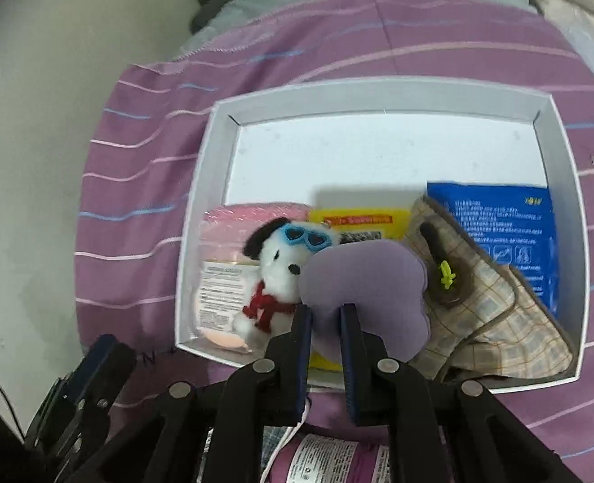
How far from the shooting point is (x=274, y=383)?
2.97 inches

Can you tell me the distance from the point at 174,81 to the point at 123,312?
25.3 centimetres

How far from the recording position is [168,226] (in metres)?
0.212

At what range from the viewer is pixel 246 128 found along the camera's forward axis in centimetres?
23.1

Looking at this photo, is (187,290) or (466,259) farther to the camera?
(187,290)

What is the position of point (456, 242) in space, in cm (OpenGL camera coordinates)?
(7.8, 0.0, -12.0)

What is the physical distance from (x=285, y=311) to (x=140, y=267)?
14.8 centimetres

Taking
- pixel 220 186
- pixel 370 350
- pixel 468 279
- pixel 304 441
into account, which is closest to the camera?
pixel 370 350

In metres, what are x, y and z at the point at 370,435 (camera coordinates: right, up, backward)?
(0.043, -0.124, -0.140)

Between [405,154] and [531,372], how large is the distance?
16.3 cm

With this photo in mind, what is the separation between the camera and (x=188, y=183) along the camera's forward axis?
220 millimetres

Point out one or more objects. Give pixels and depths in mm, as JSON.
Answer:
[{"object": "checked fabric pouch", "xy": [484, 299], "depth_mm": 108}, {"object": "white tray", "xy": [210, 191], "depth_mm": 207}, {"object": "purple-labelled pack", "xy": [331, 475], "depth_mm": 112}, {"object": "blue packet", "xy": [502, 218], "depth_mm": 143}, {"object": "yellow packet", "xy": [358, 221], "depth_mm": 163}, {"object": "pink packet", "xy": [228, 254], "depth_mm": 182}]

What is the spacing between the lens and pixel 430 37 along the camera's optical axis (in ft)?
0.540

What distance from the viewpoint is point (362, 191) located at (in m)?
0.185

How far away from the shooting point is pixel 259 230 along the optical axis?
15.9 centimetres

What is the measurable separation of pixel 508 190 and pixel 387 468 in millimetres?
191

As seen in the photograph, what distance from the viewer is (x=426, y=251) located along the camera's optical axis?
0.129 m

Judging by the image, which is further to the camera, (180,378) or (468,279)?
(180,378)
